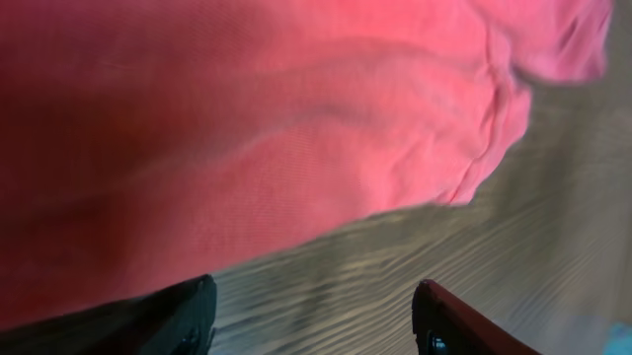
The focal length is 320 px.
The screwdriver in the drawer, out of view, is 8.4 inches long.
**Question:** Moving forward 45 millimetres along where it's aimed, does the hand stay short of the red cloth @ (248, 129)?
**Answer:** No

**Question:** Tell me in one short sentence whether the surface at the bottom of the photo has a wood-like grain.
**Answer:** Yes, the surface has a wood-like grain.

**Question:** Please give the horizontal and the vertical move that line up the jaws with the red cloth @ (248, 129).
**Answer:** Left 20 millimetres, up 42 millimetres

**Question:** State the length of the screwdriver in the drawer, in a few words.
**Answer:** 8.4 inches

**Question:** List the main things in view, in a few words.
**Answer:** red cloth, wooden surface, two black gripper fingers

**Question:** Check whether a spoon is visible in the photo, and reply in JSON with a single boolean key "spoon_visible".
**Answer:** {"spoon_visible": false}

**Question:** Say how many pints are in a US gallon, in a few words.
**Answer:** 8 pints

